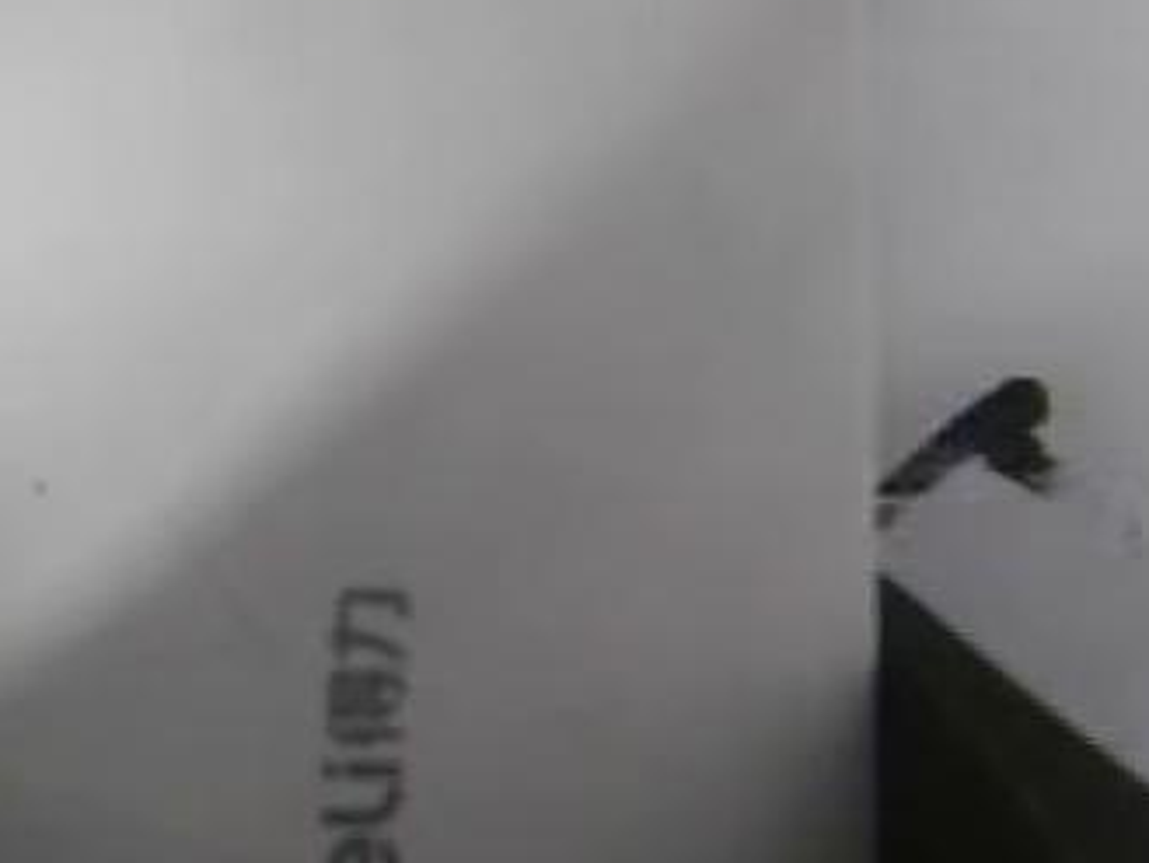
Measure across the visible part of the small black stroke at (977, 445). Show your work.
Actual span ≈ 1.3 cm
Edge pixels: (898, 462), (1048, 431)
Span in pixels = √((1048 − 898)² + (462 − 431)²) = 153 px
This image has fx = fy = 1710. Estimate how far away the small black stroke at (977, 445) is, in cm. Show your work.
Distance = focal length × actual span / span in pixels = 1710 × 1.3 / 153 = 14.5 cm
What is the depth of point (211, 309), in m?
0.10
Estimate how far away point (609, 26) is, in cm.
10.2
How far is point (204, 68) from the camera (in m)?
0.10
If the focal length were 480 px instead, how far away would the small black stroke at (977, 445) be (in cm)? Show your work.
Distance = focal length × actual span / span in pixels = 480 × 1.3 / 153 = 4.1 cm
